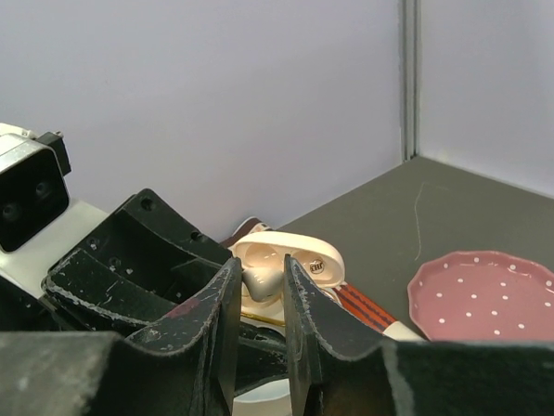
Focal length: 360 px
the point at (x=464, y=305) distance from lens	0.459 metres
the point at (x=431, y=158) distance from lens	0.842 metres
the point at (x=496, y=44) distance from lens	0.632 metres
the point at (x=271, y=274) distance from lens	0.150 metres
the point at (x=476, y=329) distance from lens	0.428 metres
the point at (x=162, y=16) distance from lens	0.520 metres
